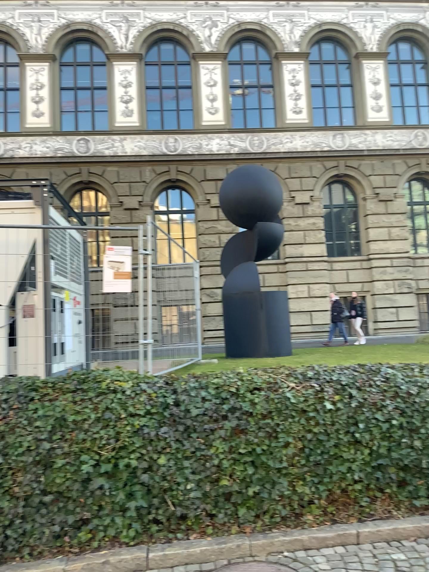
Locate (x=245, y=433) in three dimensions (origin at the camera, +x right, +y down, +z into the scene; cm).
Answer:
(26, 124, 384)

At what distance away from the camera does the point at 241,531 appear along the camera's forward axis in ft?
12.1

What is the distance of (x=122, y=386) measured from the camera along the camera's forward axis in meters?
3.98

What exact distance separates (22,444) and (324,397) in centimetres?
244

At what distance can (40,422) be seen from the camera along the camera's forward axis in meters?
3.77

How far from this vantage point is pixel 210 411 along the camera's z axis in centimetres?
388

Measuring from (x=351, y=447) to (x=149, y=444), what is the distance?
1.64 metres

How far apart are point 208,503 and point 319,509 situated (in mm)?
914

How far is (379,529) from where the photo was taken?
3.63m

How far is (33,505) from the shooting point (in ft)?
11.9

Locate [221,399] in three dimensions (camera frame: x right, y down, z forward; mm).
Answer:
(63, 997, 3941)

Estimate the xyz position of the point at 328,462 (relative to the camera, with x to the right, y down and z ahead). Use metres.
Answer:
(0.94, 1.49, 3.87)

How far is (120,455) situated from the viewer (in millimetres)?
3742

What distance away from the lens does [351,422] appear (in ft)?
12.9

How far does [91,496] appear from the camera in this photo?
3693 millimetres
